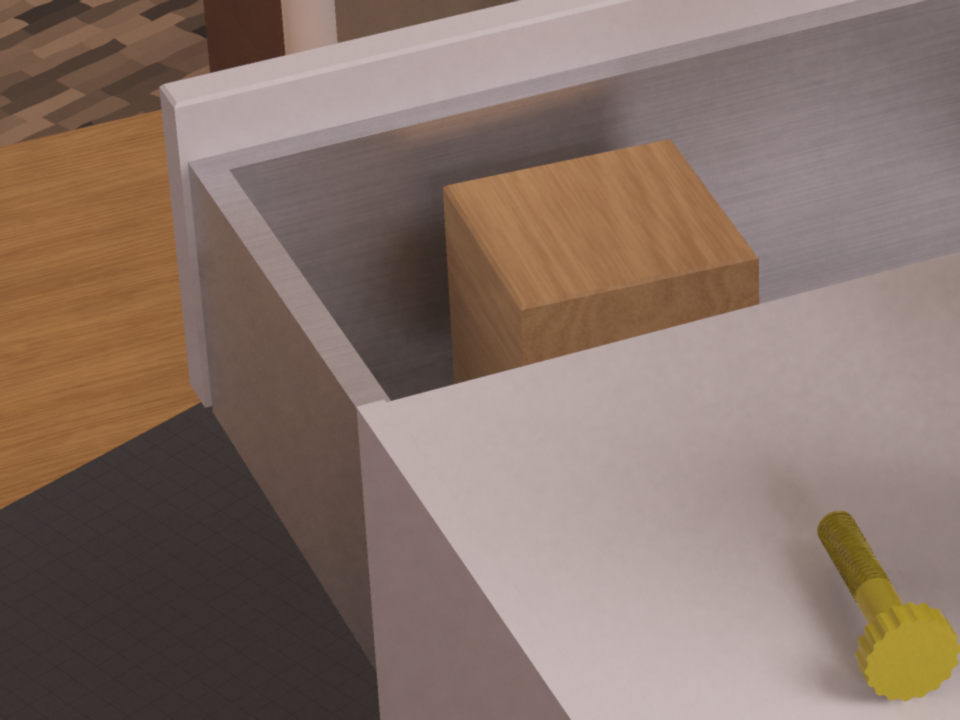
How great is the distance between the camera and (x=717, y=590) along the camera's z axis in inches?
31.62

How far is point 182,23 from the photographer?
125.35 inches

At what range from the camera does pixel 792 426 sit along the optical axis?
2.787 feet

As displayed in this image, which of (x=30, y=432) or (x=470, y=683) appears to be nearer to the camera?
(x=470, y=683)

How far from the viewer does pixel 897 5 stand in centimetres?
105.0

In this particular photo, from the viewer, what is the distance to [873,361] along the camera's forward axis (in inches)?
34.19

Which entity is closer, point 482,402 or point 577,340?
point 482,402

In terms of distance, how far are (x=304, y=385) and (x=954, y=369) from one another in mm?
164

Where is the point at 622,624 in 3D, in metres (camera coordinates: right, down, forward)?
(0.028, 0.052, 0.795)

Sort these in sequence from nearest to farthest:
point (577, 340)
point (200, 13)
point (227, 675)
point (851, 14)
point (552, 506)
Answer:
1. point (552, 506)
2. point (577, 340)
3. point (851, 14)
4. point (227, 675)
5. point (200, 13)

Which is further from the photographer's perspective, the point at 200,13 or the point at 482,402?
the point at 200,13

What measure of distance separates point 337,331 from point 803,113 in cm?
17.9

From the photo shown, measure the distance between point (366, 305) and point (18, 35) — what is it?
2186 millimetres

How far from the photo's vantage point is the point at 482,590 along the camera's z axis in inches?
31.73

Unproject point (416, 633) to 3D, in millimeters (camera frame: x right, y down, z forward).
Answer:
(-14, 58, 862)

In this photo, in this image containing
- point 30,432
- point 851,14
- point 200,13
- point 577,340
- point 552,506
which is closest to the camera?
point 552,506

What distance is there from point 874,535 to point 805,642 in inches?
1.49

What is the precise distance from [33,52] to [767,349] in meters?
2.33

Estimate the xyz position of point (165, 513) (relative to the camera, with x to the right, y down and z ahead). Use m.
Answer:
(-0.106, 0.052, 1.361)

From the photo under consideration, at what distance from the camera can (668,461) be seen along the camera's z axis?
0.84 m

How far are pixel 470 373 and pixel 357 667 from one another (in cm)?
28.3

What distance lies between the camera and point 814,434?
0.85 m

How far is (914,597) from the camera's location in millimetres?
798
